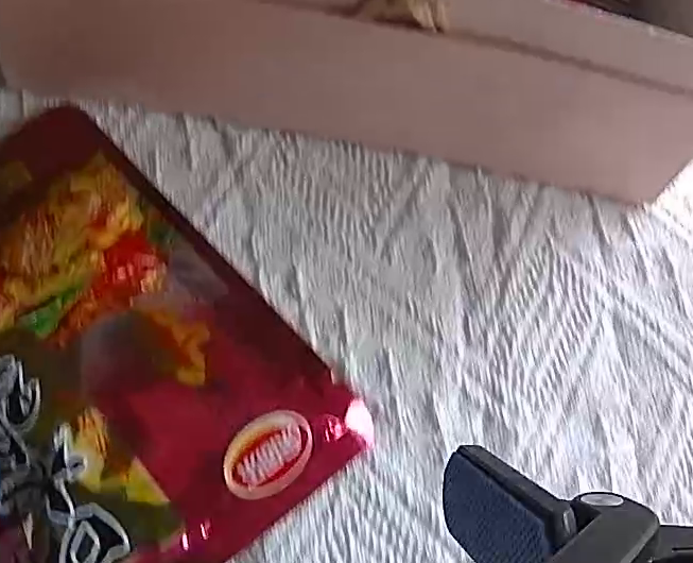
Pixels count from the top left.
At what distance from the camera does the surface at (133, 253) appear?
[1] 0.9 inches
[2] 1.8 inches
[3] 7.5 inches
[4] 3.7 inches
3
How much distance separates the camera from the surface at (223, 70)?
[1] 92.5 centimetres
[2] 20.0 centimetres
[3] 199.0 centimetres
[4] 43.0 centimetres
2
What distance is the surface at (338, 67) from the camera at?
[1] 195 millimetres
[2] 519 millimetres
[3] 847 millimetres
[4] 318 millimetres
1
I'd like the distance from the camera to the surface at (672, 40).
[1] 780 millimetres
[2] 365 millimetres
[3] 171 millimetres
3
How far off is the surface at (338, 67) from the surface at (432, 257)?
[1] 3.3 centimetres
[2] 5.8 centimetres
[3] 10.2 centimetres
2
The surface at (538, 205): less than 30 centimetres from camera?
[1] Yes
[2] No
1
